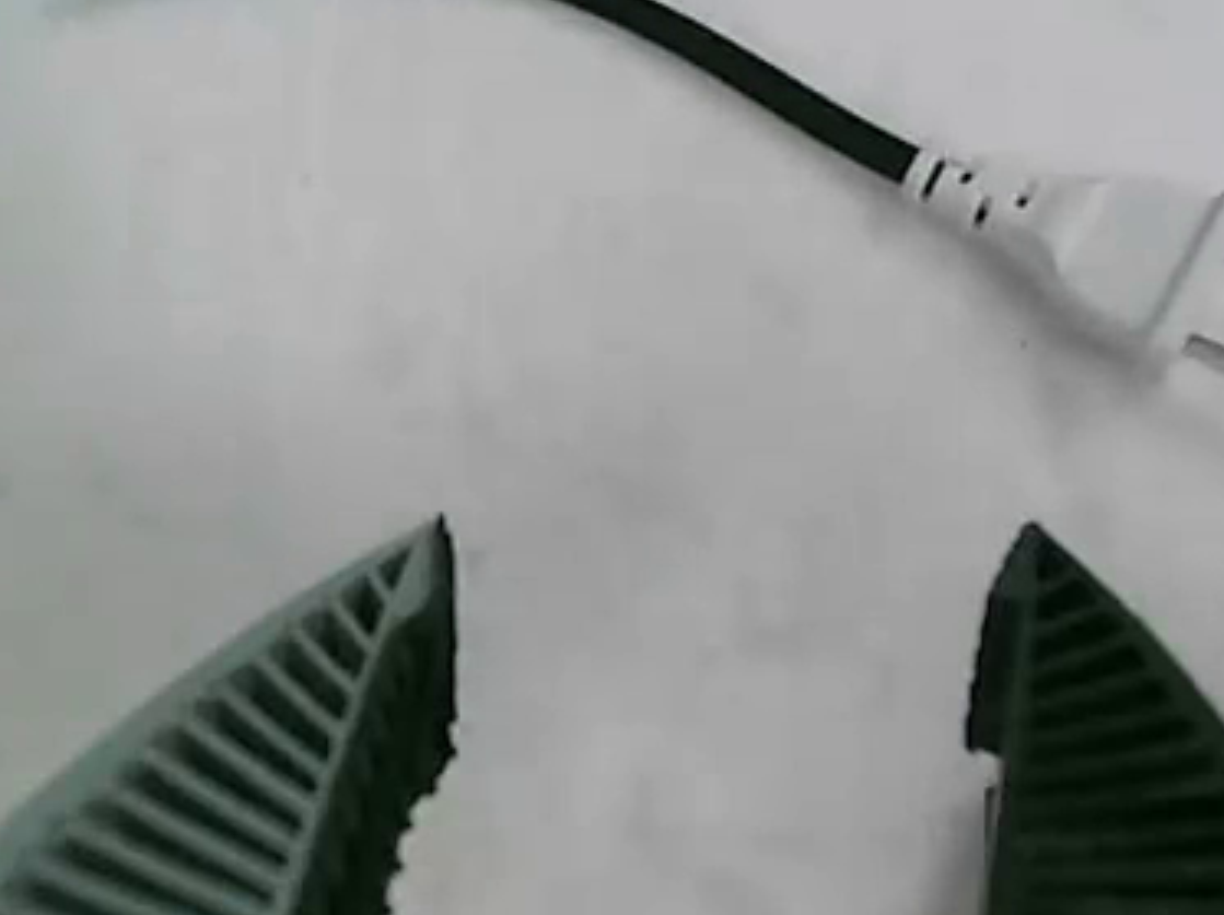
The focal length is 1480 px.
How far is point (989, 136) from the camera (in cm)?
19.3
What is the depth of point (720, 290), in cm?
19.4
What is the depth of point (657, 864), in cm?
17.4
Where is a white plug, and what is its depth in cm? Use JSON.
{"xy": [1133, 250], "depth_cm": 17.4}
